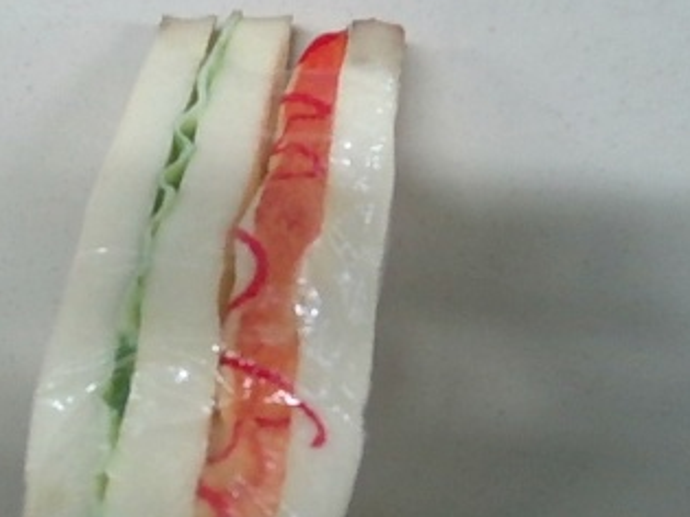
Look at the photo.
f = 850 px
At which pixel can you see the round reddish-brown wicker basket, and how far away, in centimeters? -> I don't see the round reddish-brown wicker basket anywhere in the frame.
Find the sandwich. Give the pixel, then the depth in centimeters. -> (211, 386), 11.1 centimeters
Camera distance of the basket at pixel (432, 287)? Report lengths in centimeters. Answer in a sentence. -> I can't see the basket here.
